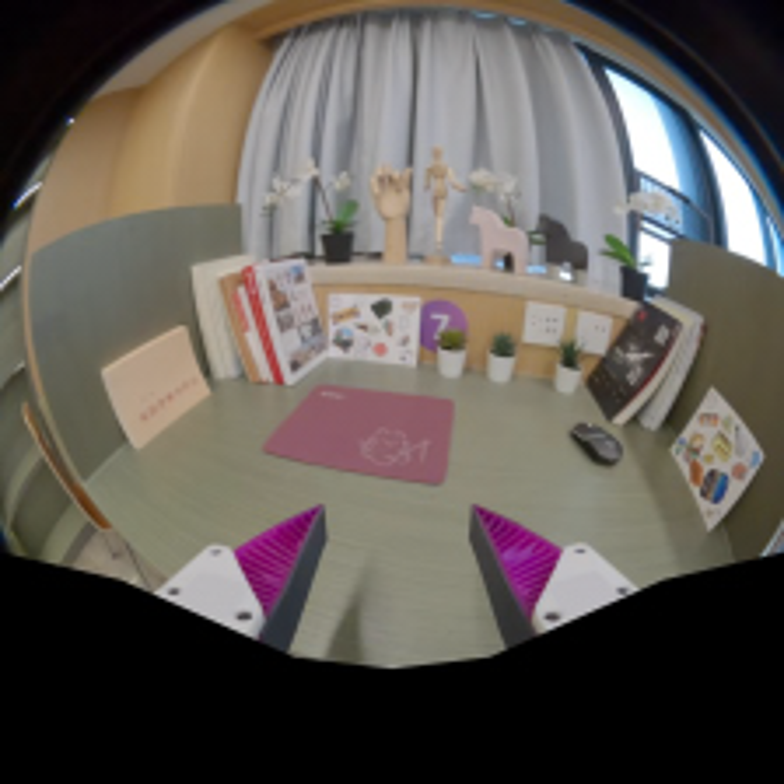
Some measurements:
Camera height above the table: 28 cm
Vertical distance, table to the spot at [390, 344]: 4 cm
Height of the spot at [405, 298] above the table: 15 cm
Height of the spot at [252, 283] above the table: 21 cm
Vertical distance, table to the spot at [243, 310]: 16 cm
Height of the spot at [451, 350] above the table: 6 cm
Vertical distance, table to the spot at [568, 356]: 7 cm
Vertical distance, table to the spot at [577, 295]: 20 cm
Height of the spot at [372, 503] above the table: 0 cm
